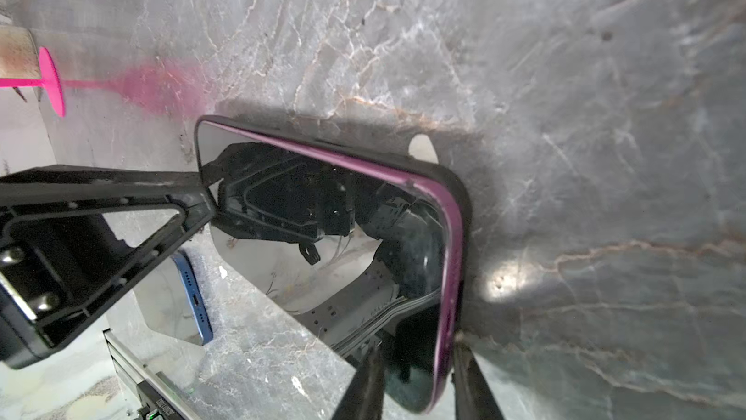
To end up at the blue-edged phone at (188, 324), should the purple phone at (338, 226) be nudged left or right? Left
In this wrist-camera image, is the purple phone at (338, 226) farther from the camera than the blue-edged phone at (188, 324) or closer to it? Closer
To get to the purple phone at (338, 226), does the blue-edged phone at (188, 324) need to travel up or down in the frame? Up
